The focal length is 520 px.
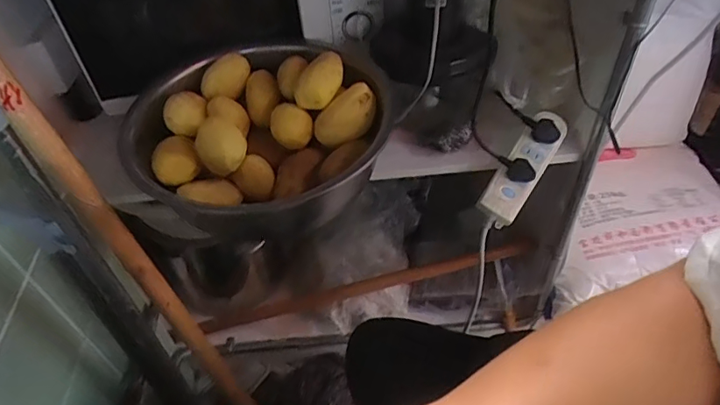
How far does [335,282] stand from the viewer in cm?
115.1

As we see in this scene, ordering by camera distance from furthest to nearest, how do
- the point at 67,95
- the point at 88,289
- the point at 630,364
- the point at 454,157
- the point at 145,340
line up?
the point at 67,95, the point at 454,157, the point at 145,340, the point at 88,289, the point at 630,364

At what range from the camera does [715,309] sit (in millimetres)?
287

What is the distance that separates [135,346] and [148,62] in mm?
577

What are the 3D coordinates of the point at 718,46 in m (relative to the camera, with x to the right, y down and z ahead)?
(0.879, -0.381, 1.273)

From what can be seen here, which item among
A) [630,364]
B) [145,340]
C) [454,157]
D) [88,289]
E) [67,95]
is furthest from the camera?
[67,95]

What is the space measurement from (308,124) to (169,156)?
188mm

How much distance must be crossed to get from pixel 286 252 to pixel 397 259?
249 millimetres

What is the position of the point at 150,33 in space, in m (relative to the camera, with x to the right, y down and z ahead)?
(-0.394, -0.317, 0.976)

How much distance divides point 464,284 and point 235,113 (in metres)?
0.607

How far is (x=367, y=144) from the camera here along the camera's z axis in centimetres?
71.9

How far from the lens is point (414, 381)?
65.1 cm

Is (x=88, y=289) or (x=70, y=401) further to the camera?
(x=70, y=401)

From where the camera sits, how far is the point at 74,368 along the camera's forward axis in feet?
2.369

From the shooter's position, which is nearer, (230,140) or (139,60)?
(230,140)

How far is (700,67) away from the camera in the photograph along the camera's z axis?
108.7 centimetres

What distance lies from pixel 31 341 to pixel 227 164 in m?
0.318

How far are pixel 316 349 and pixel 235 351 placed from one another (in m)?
0.180

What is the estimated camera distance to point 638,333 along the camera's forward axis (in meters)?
0.299

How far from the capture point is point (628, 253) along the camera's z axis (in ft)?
3.395

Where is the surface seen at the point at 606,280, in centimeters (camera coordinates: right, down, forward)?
(49.5, 15.6, 104.2)

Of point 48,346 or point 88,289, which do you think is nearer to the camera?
point 88,289

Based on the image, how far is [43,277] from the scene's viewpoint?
2.198ft
